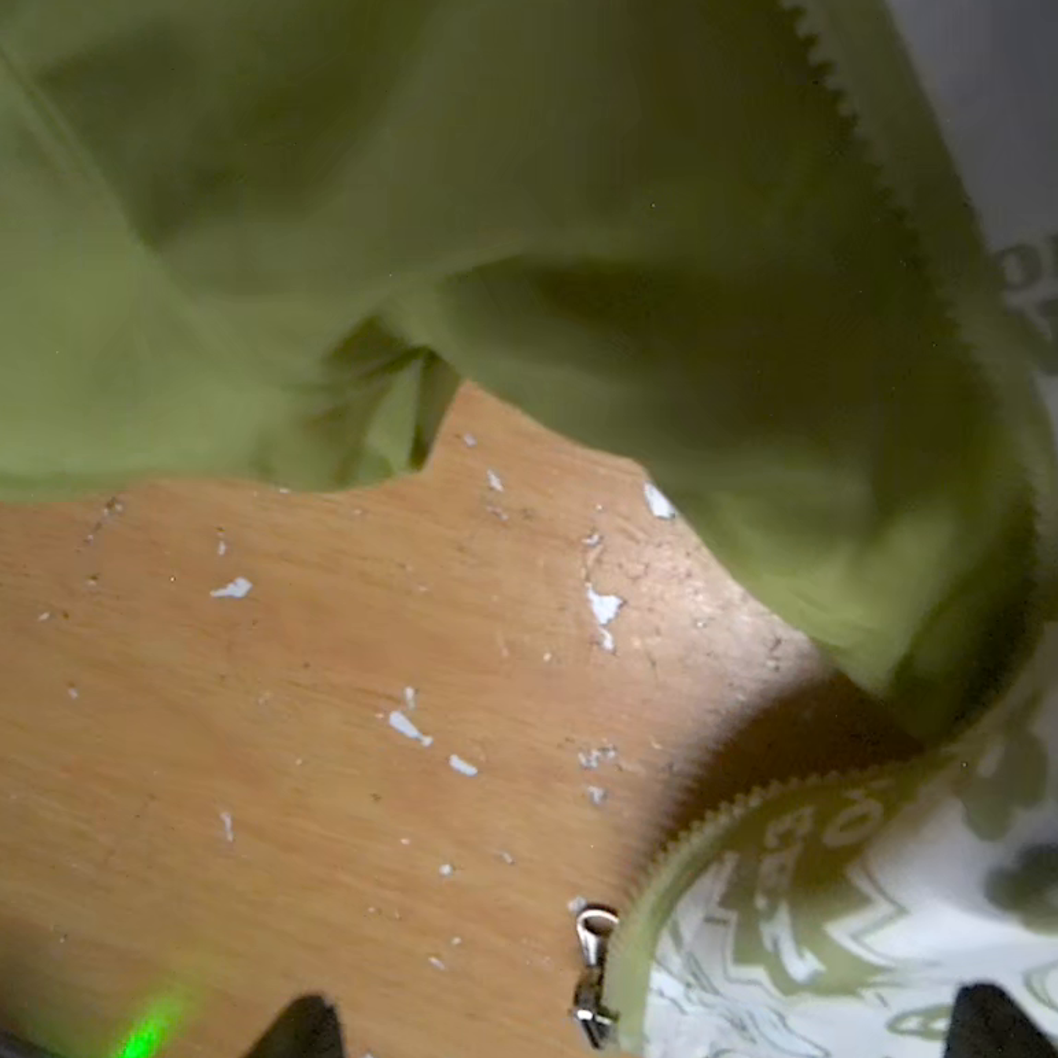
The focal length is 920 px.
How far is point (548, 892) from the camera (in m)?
0.212
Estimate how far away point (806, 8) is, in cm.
9.4
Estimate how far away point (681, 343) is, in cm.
10.5
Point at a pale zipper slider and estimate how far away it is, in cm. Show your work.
Pixel: (586, 1018)
Edge pixels: (593, 1049), (595, 906)
Apparent size = √((595 − 593)² + (1049 − 906)²) = 143 px
True size ≈ 3.3 cm
Depth = focal length × true size / apparent size = 920 × 3.3 / 143 = 21.2 cm
